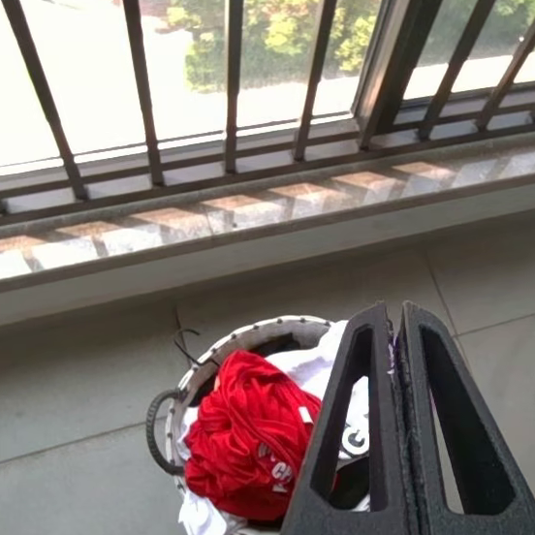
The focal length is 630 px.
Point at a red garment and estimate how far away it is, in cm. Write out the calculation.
Position in the image: (247, 437)
Opposite edges: (223, 510), (273, 365)
Size in the image = sqrt((273 - 223)**2 + (510 - 365)**2) = 153 px
Actual size ~ 23.5 cm
Distance = focal length * actual size / size in the image = 630 * 23.5 / 153 = 96.8 cm
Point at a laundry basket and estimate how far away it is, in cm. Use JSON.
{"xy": [303, 326], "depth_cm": 108.5}
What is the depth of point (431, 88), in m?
1.166
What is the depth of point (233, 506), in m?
0.934
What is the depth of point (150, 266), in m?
1.214
